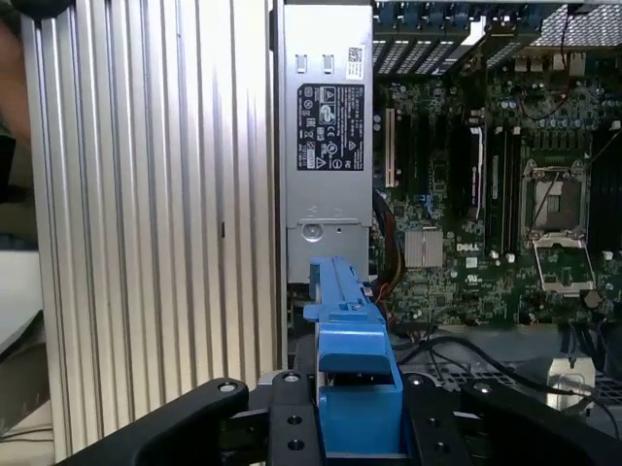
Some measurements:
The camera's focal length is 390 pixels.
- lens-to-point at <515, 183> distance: 43.8 cm
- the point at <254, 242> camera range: 47.7 cm
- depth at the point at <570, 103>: 43.6 cm
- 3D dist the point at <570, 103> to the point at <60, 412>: 71.9 cm
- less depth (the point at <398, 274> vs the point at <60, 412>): The point at <398, 274>
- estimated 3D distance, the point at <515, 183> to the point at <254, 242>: 31.4 cm
